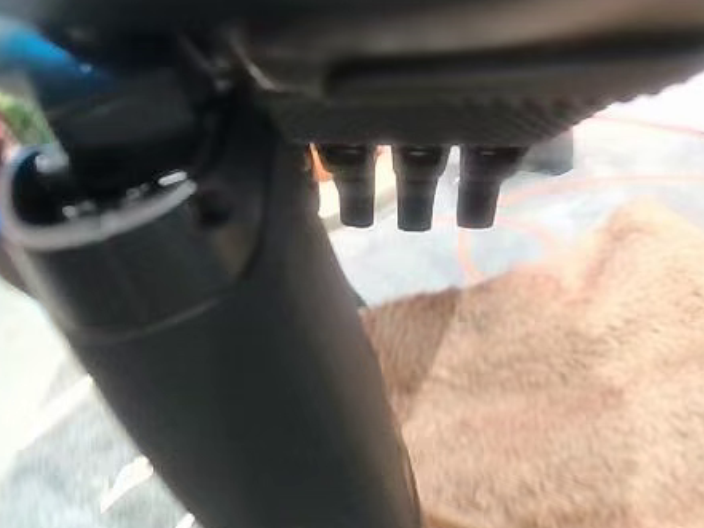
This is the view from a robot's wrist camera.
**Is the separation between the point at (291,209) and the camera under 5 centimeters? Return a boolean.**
false

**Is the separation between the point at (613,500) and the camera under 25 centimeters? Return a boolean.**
true

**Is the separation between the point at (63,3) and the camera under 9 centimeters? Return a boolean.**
true

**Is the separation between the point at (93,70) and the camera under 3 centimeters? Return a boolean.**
false

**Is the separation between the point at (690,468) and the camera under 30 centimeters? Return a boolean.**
true

